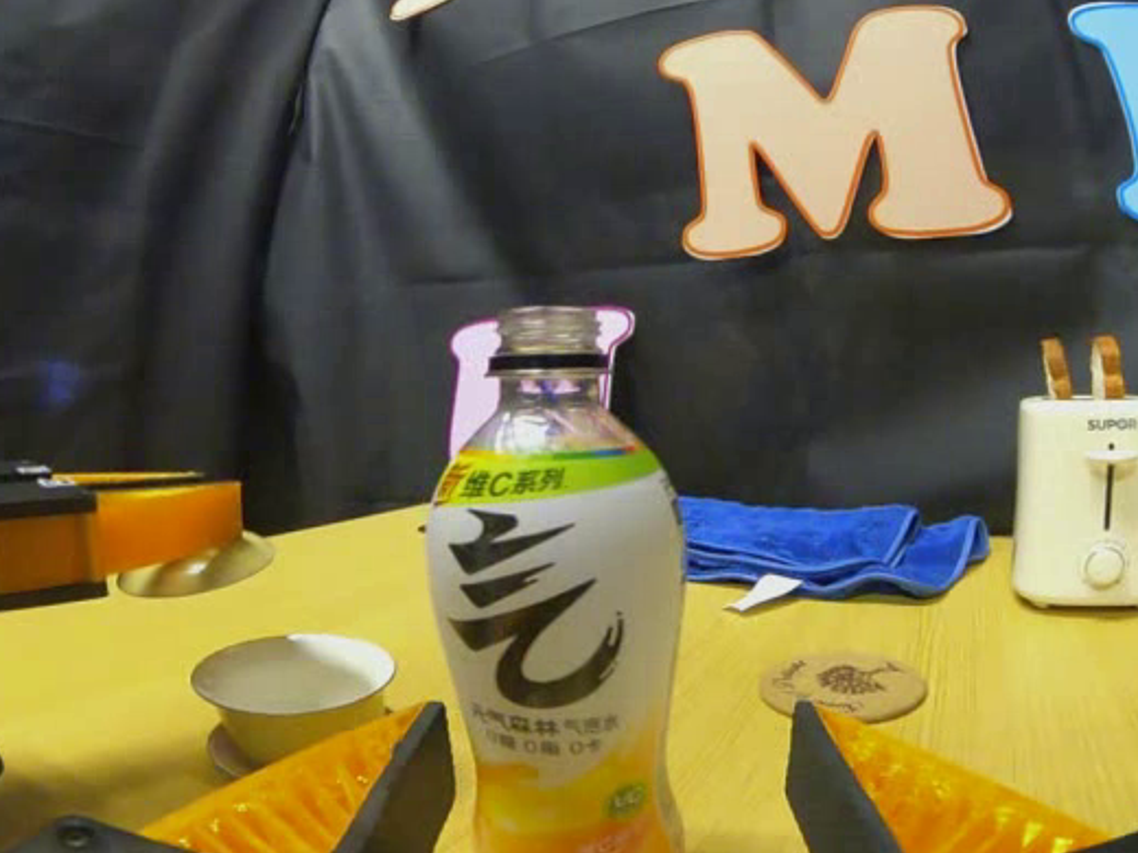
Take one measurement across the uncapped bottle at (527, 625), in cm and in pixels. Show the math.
Physical size: about 5.5 cm
Opposite edges: (438, 630), (681, 618)
Size in the image = sqrt((681 - 438)^2 + (630 - 618)^2) = 243 px
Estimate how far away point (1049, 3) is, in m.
0.564
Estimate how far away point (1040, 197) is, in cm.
61.7
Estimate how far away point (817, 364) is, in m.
0.757
